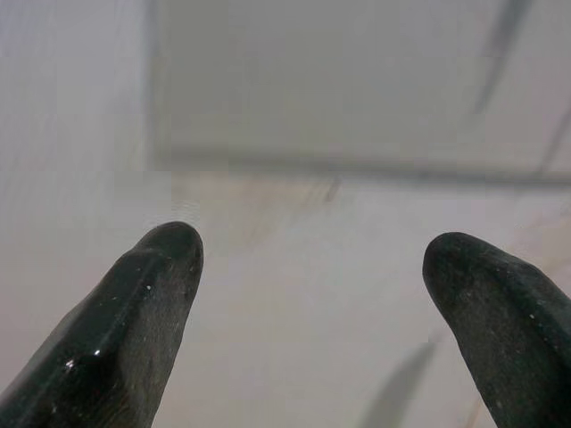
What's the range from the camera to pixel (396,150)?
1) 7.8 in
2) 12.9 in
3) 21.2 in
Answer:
1)
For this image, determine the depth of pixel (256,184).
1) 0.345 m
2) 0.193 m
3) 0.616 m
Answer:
2)
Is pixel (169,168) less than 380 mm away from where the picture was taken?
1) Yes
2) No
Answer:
1)
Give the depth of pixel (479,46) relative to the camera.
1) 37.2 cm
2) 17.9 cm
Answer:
2)
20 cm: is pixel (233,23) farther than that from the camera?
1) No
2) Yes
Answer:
1)
